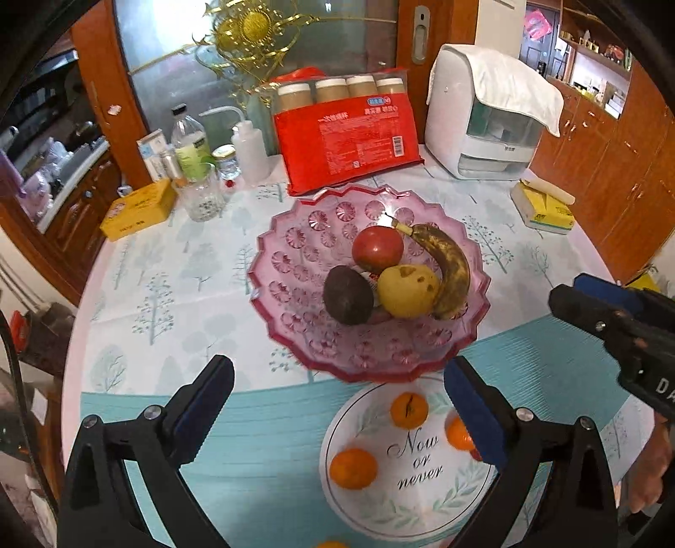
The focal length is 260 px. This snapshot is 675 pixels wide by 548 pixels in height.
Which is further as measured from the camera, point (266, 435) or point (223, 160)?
point (223, 160)

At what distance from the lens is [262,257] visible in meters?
0.30

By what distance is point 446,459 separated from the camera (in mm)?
221

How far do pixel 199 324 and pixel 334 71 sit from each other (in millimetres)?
582

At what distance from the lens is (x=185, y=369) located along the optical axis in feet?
0.93

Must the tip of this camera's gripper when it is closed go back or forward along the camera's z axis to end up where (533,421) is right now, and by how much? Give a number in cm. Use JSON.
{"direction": "back", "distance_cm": 7.4}

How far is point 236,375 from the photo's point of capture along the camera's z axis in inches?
11.12

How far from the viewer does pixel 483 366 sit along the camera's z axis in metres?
0.28

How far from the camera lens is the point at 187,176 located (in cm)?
45.1

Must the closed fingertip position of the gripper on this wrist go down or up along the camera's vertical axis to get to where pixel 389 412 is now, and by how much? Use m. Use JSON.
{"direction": "down", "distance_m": 0.104}

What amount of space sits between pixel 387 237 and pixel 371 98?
283 mm

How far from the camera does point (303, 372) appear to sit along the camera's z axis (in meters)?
0.28

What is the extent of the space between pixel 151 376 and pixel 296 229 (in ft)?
0.95

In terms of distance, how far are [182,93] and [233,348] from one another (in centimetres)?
56.6

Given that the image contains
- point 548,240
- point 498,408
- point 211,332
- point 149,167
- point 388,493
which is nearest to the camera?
point 498,408

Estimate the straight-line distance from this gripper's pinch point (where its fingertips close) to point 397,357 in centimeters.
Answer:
13.8

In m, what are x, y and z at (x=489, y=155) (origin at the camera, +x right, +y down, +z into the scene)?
(0.311, -0.263, 0.410)

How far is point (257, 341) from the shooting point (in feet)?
1.00

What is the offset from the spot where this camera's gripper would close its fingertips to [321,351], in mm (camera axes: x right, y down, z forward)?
(-14, 29, 115)

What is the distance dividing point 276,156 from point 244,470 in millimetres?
609

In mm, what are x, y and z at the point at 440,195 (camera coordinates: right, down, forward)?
(203, -174, 455)

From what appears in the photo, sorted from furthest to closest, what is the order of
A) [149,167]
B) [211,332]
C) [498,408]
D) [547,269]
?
[149,167], [547,269], [211,332], [498,408]

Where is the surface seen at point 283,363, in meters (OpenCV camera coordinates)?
(-0.062, 0.092, 0.291)

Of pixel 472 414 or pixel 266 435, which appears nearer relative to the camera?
pixel 472 414

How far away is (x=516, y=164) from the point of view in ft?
1.47

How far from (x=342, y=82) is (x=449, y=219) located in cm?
30.6

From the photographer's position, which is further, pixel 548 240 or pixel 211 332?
pixel 548 240
